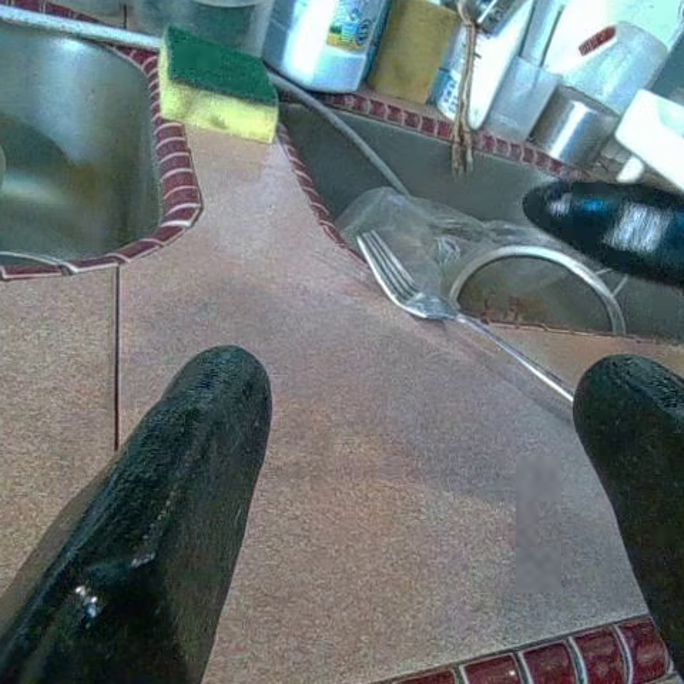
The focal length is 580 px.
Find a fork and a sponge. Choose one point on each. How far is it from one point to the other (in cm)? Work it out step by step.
Fork: pixel (425, 305), depth ≈ 26.7 cm
Sponge: pixel (215, 89), depth ≈ 32.9 cm
Offset across the image ≈ 17.3 cm
Depth offset = 32.9 - 26.7 = 6.2 cm
Straight-line distance = √(offset across the image² + depth offset²) = √(17.3² + 6.2²) = 18.4 cm
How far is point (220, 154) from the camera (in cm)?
31.6
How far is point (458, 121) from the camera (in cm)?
56.8
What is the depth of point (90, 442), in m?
0.151
